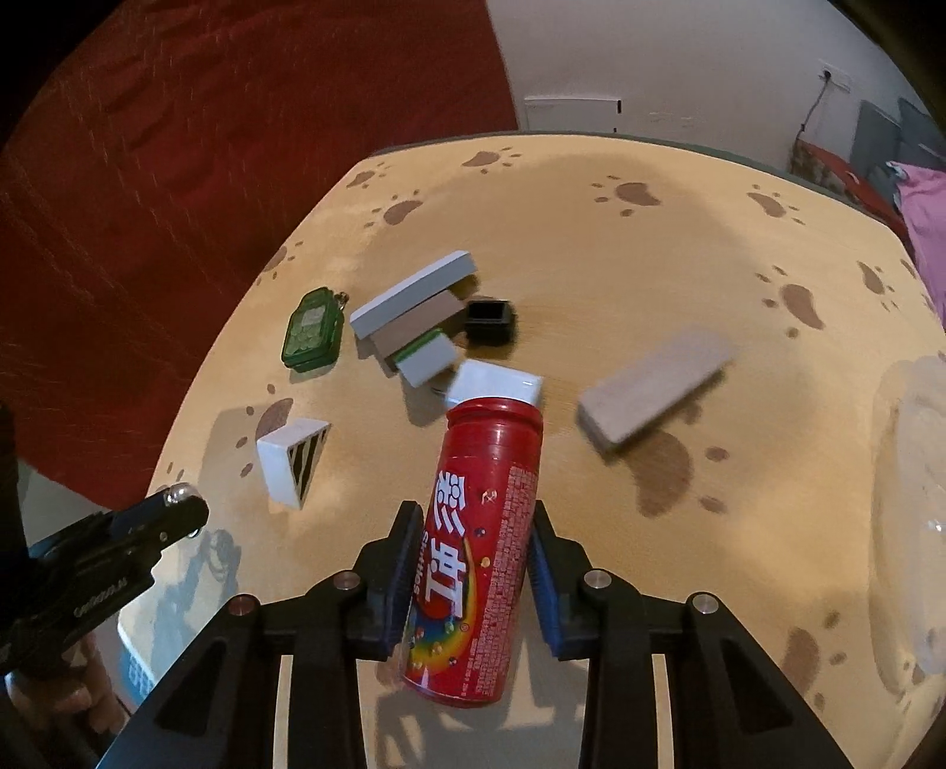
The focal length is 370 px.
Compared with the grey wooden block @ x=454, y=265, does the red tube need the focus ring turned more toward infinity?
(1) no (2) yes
1
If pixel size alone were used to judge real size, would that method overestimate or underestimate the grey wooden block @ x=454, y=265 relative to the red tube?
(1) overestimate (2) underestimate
2
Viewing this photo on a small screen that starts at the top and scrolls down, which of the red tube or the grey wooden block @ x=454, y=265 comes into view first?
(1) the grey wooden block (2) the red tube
1
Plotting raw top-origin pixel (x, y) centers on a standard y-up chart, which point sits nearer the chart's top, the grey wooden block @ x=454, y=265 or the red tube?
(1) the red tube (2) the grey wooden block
1
